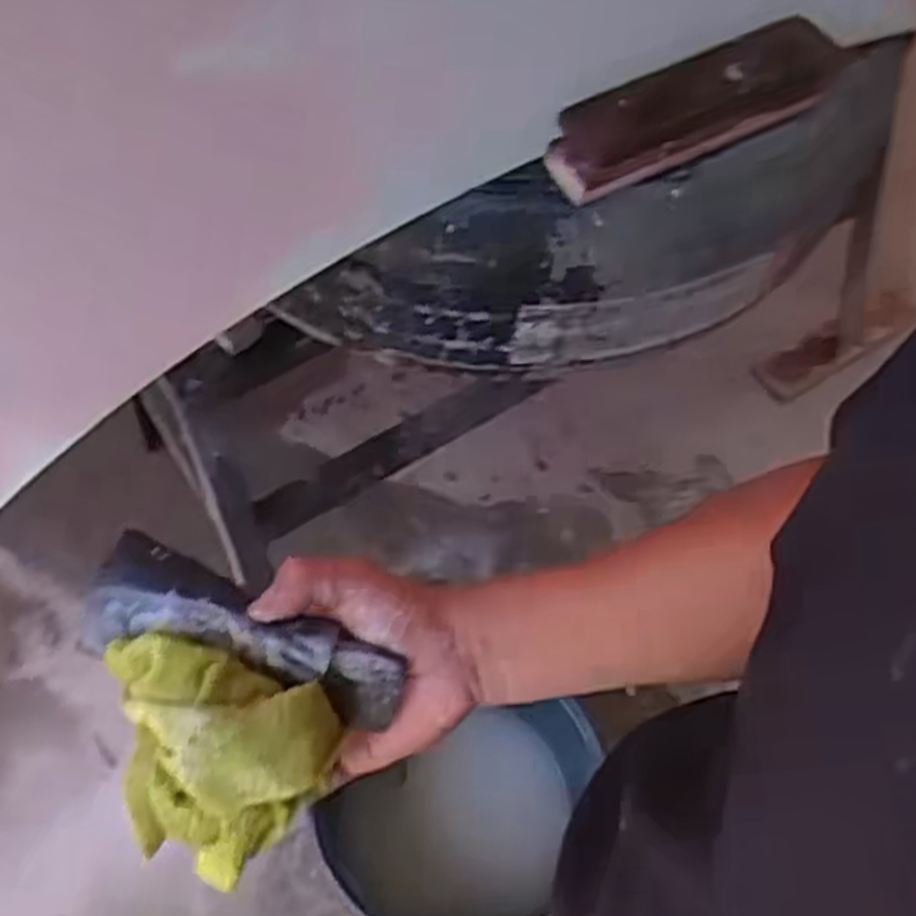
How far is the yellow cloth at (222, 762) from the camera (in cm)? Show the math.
Edge pixels: (222, 650), (224, 892)
Physical size ≈ 10.8 cm
Size in the image = √((224 - 222)² + (892 - 650)²) = 242 px
Focal length ≈ 980 px
Distance from the camera = focal length × physical size / size in the image = 980 × 10.8 / 242 = 43.7 cm
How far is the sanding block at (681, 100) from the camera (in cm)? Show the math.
Edge pixels: (547, 171), (851, 47)
Physical size ≈ 26.4 cm
Size in the image = √((851 - 547)² + (171 - 47)²) = 328 px
Distance from the camera = focal length × physical size / size in the image = 980 × 26.4 / 328 = 78.9 cm
